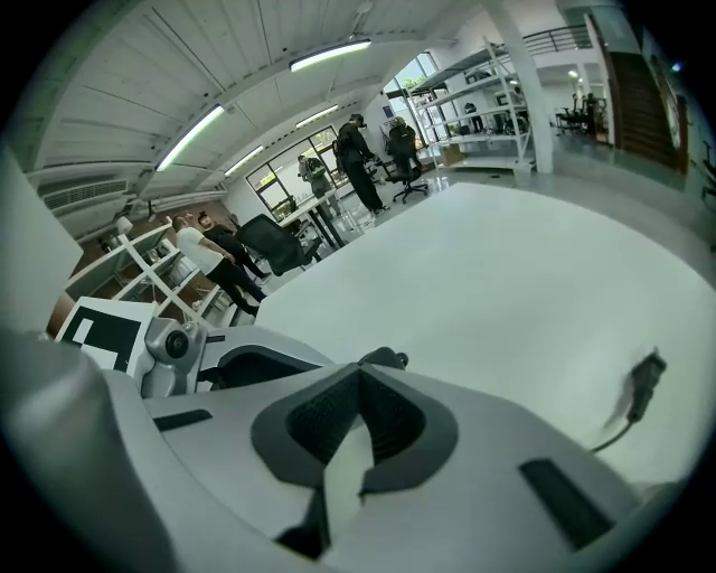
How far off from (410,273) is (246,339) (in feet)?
0.661

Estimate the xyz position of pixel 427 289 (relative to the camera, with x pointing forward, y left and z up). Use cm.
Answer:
(19.2, -8.0, -0.8)

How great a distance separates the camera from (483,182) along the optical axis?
188.4 cm

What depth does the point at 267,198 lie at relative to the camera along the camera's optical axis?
468.2cm

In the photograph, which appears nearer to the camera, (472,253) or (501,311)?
(501,311)

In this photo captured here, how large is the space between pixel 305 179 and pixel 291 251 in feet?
8.805

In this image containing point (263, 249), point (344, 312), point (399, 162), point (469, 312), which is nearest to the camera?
point (469, 312)

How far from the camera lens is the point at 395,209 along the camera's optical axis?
2.512m

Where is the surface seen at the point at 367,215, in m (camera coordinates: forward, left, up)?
(2.887, -0.127, 1.192)

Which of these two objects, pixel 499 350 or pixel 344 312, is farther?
pixel 344 312

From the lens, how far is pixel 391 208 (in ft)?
8.686

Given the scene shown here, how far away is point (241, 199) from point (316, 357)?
631.4 cm

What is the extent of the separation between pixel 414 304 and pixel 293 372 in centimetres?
14.0

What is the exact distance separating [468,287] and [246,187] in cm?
629.7

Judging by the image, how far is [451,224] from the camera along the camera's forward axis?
260 millimetres

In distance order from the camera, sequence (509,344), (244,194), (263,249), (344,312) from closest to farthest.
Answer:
1. (509,344)
2. (344,312)
3. (263,249)
4. (244,194)

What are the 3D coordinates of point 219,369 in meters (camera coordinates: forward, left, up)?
(0.097, 0.106, -0.066)

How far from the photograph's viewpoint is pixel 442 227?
26.5cm

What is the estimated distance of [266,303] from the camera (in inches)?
14.32

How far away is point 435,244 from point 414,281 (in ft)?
0.262

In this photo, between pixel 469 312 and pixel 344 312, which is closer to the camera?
pixel 469 312

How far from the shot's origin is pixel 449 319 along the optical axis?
0.152m

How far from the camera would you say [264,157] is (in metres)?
4.051
